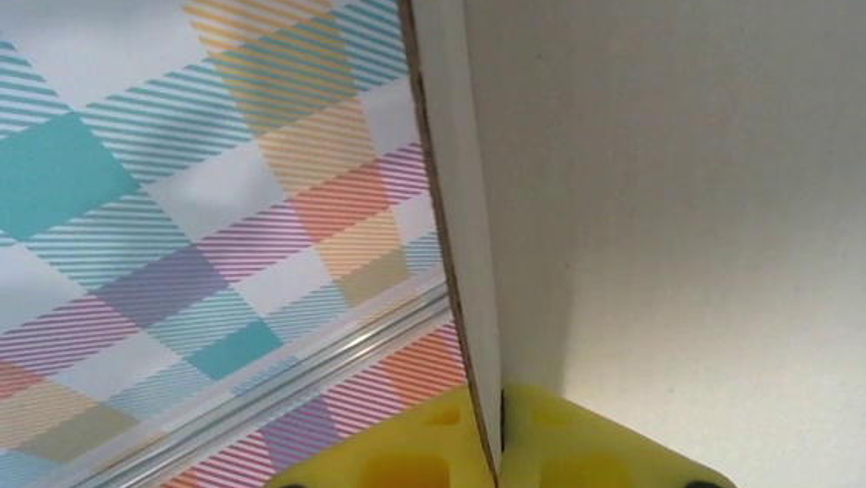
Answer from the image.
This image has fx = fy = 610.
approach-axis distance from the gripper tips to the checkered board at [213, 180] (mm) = 363
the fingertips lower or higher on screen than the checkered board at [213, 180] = lower
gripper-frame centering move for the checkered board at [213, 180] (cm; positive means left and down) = [22, 13]
